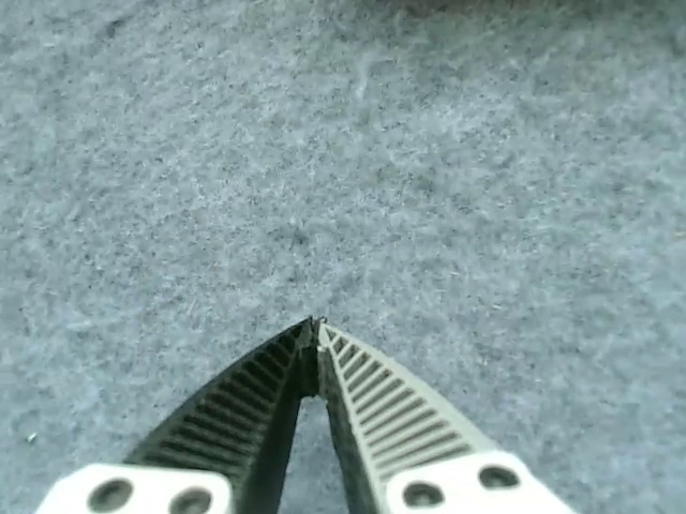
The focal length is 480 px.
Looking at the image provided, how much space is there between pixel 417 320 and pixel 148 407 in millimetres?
86

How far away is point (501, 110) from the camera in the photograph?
0.449ft

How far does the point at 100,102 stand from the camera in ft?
0.531

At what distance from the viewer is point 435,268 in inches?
5.35

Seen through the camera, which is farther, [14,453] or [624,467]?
[14,453]

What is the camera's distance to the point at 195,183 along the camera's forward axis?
0.500 ft

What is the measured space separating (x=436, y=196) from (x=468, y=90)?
32 mm

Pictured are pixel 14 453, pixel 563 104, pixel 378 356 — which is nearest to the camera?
pixel 378 356

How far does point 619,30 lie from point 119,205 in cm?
15.7

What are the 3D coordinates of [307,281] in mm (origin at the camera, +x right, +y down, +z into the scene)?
(-11, 7, 143)

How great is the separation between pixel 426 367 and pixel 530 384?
27mm

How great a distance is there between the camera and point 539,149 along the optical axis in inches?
5.28

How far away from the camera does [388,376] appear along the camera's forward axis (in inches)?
4.18

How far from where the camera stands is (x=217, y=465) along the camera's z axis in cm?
8.2

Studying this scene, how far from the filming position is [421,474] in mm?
76

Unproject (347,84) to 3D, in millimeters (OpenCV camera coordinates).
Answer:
(2, -52, 146)

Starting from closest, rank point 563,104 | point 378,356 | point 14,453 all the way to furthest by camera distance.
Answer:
point 378,356 → point 563,104 → point 14,453

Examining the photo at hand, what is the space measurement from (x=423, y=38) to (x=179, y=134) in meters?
0.081

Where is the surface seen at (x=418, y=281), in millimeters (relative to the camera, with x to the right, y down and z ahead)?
(21, 7, 136)

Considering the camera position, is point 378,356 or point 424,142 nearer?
point 378,356

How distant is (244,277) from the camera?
146mm
